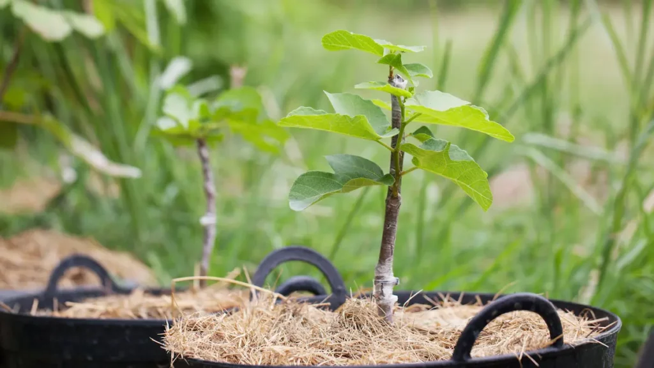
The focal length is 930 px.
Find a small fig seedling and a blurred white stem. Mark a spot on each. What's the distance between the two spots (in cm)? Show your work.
Small fig seedling: at (396, 130), depth ≈ 77.6 cm
Blurred white stem: at (211, 209), depth ≈ 117.7 cm
Difference in the image plane ≈ 22.0 cm
Depth difference = 117.7 - 77.6 = 40.1 cm
Straight-line distance = √(difference in the image plane² + depth difference²) = √(22.0² + 40.1²) = 45.7 cm
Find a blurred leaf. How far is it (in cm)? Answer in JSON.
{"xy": [81, 147], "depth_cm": 141.1}
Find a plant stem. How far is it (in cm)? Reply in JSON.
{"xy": [391, 211], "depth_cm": 80.9}
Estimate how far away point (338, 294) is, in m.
0.975
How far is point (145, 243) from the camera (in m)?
1.808
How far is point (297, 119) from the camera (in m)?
0.745
